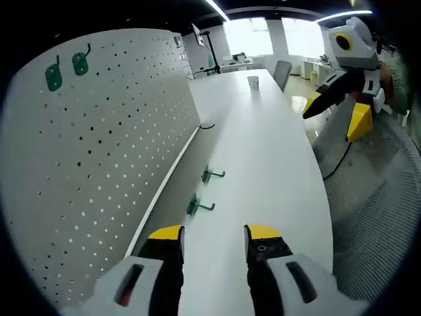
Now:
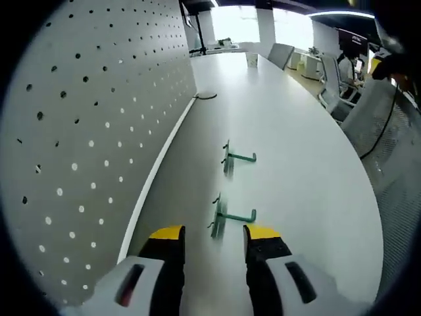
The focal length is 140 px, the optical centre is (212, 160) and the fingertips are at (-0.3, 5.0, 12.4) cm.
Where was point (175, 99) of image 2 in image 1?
[178, 132]
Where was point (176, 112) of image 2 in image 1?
[178, 145]
